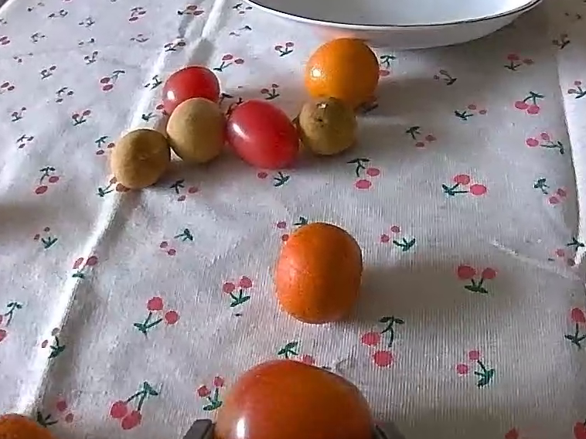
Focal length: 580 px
the small tan round fruit @ (198,122) breadth ... 1 inch
the tomato @ (262,136) → the small tan round fruit @ (198,122) length ... 1 inch
